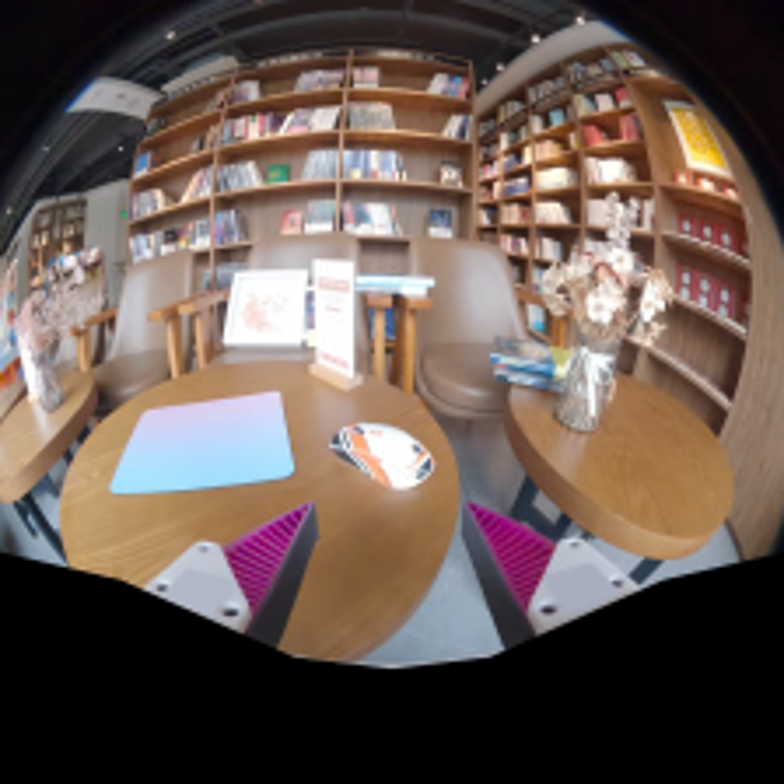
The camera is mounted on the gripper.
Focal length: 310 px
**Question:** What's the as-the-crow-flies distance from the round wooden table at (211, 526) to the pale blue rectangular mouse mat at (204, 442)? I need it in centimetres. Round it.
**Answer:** My estimate is 15 centimetres.

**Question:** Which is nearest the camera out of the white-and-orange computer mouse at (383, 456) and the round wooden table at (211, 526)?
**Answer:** Should be the round wooden table.

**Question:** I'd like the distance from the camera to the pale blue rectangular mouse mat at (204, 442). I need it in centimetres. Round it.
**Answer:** It's roughly 35 centimetres from the lens.

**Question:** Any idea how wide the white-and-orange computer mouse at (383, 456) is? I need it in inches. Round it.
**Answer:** Just about 2 inches.

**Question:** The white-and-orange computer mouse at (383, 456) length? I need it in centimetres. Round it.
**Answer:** It comes to about 11 centimetres.

